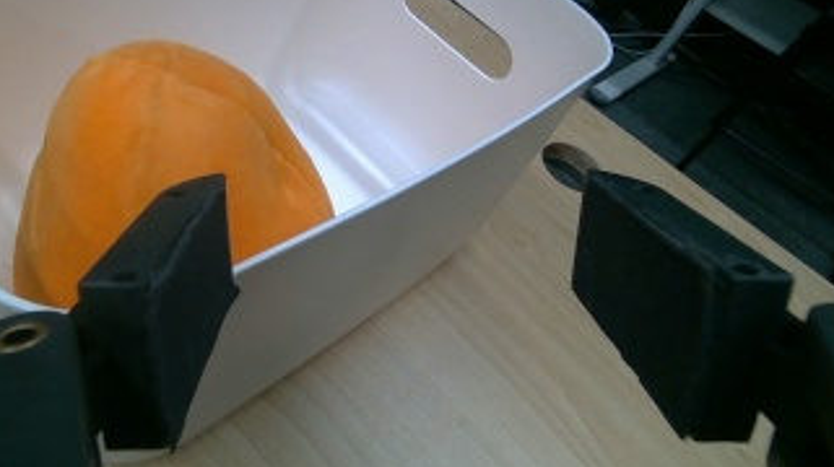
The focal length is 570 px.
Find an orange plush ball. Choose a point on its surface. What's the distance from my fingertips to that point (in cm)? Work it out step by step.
Where the fingertips would meet: pixel (402, 201), depth: about 11.2 cm
Orange plush ball: pixel (159, 169), depth: about 15.1 cm
Forward = object depth - fingertip depth = 15.1 - 11.2 = 3.9 cm
Right of the fingertips: about -6.2 cm
Down from the fingertips: about -0.6 cm
Distance = sqrt(forward^2 + right^2 + down^2) = sqrt(3.9^2 + (-6.2)^2 + (-0.6)^2) = 7.3 cm
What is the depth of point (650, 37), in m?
1.885
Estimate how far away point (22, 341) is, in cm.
6.3
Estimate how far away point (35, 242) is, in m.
0.156
